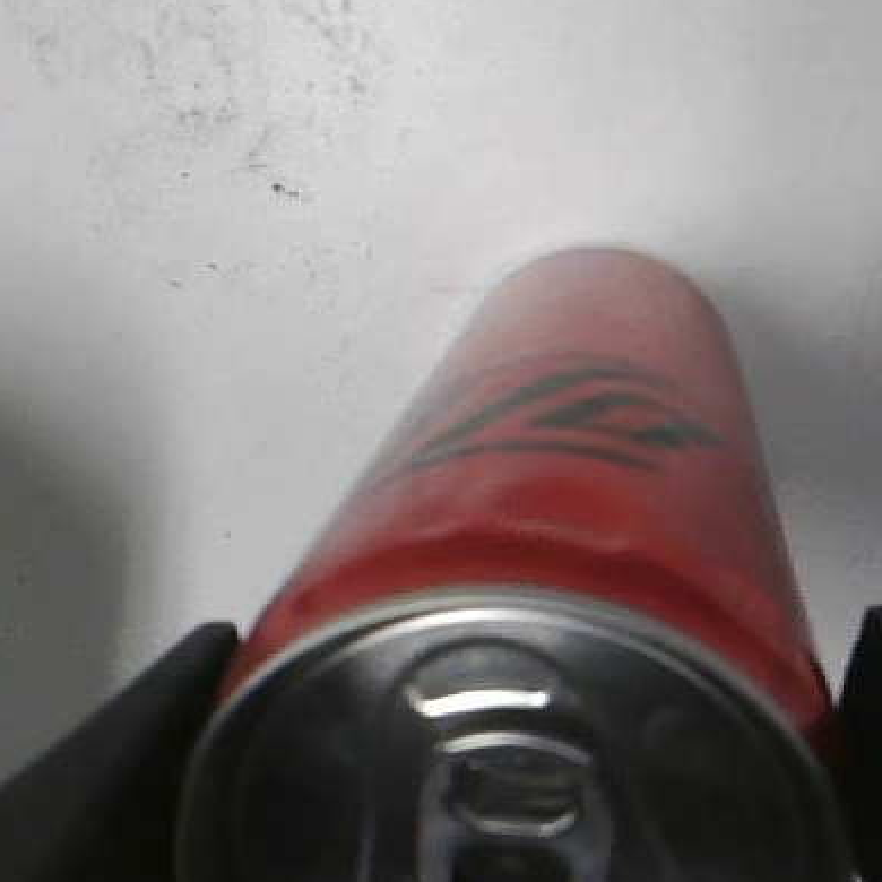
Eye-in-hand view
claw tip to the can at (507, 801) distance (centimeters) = 3.5
